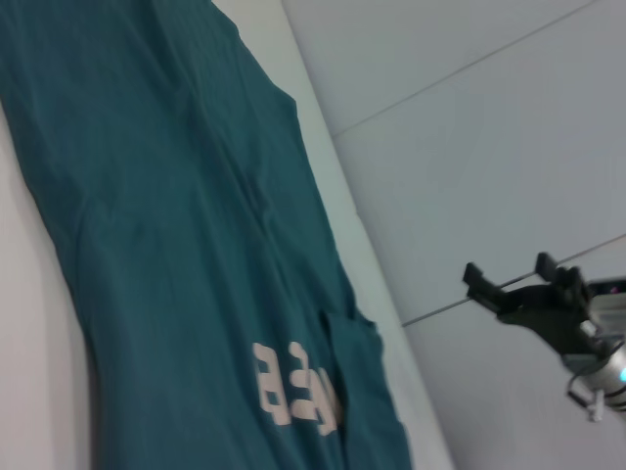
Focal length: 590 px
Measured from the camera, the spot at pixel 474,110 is 102.7 cm away.
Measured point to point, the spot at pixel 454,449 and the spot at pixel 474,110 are 55.9 cm apart.
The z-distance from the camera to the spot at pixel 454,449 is 93.0 cm.
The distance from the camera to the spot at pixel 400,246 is 103.2 cm.
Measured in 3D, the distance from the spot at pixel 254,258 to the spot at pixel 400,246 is 62.8 cm.
